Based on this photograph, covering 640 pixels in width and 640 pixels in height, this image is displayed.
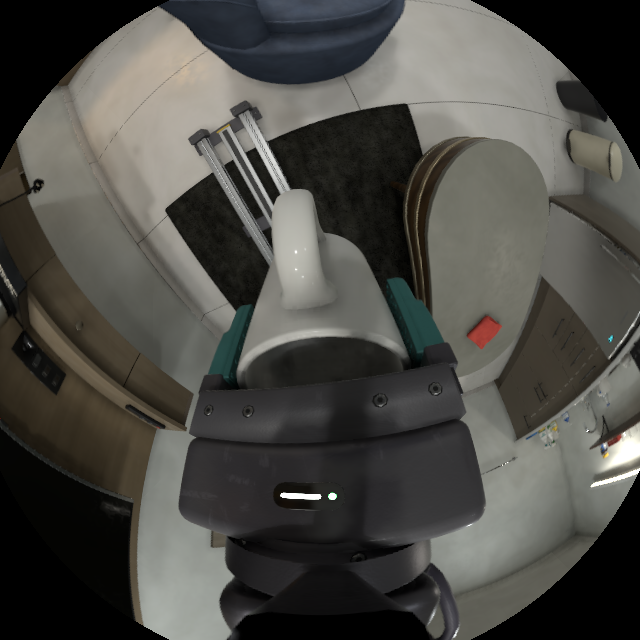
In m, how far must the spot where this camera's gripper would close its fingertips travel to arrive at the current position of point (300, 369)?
0.04

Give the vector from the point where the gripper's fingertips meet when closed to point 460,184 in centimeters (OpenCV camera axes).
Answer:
(28.7, -27.5, 17.6)

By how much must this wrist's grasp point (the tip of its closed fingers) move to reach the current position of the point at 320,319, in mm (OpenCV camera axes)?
(-2, 3, -62)

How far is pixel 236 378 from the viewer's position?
92 mm

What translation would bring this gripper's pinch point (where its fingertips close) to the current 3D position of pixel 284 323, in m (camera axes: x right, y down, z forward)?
(-0.014, 0.004, -0.060)

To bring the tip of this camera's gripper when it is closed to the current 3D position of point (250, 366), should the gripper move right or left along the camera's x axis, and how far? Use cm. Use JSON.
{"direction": "left", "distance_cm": 3.5}

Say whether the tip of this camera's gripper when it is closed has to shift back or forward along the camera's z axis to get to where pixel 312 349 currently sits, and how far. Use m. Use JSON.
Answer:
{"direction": "forward", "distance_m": 0.023}

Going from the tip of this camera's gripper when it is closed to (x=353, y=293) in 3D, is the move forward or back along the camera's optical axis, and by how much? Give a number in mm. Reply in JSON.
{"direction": "back", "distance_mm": 48}

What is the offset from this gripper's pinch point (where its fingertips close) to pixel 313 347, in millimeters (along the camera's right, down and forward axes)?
(-7, 23, 24)

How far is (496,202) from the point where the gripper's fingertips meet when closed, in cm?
52.3

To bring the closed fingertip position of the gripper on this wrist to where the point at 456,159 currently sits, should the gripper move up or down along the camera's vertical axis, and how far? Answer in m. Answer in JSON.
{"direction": "up", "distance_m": 0.313}

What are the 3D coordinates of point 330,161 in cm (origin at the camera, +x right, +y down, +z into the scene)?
(4.1, -61.2, 66.4)

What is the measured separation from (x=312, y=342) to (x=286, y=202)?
11.2 centimetres

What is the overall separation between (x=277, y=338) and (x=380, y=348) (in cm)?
7.3

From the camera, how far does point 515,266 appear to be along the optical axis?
432 mm

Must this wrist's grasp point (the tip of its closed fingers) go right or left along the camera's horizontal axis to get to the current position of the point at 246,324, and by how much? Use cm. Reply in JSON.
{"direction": "left", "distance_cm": 4.2}

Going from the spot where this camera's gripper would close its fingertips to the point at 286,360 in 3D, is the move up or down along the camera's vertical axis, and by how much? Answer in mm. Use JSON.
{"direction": "down", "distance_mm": 30}

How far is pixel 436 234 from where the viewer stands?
39.1 cm

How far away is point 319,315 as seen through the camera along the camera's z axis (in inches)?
2.78

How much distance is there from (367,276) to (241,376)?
76 mm
